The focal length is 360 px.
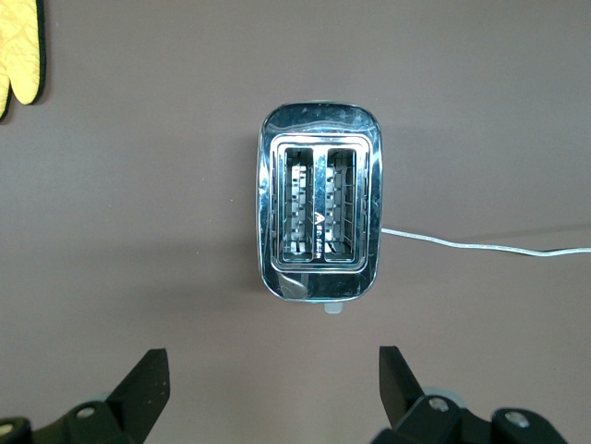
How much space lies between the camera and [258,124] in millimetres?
601

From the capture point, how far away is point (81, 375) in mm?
642

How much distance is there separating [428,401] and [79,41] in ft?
2.348

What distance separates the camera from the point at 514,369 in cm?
65.0

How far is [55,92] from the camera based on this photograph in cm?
59.1

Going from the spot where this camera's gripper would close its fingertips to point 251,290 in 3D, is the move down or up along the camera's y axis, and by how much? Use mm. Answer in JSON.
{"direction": "down", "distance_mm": 59}

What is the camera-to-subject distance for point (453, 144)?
60.8 centimetres

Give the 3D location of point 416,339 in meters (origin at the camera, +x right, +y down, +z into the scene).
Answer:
(0.215, 0.210, 0.642)

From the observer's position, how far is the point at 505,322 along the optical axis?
641mm

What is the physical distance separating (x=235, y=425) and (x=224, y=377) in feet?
0.316

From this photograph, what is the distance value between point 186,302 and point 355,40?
0.534 metres

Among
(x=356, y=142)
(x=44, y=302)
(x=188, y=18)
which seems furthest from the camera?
(x=44, y=302)

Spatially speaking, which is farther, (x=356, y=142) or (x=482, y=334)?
(x=482, y=334)

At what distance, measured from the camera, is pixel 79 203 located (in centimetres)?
61.1

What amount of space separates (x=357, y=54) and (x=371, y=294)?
16.16 inches

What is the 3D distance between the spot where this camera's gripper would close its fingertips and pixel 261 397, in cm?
55.5

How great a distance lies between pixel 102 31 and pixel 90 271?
404 mm

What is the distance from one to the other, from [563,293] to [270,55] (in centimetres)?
66.4

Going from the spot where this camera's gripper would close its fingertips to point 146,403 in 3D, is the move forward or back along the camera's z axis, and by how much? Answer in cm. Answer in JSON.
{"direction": "back", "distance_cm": 3.5}

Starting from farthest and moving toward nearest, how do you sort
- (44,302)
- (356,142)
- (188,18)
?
(44,302), (188,18), (356,142)

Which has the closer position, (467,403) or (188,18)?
(188,18)

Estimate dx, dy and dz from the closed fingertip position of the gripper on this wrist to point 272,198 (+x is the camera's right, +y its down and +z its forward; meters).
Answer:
(-0.020, -0.090, 0.277)

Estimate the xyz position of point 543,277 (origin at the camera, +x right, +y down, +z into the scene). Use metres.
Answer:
(0.439, 0.097, 0.633)

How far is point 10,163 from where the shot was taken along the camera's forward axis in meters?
0.602

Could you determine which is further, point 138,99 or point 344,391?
point 344,391

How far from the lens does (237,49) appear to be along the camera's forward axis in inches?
23.16

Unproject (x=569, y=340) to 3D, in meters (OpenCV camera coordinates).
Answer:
(0.495, 0.214, 0.646)
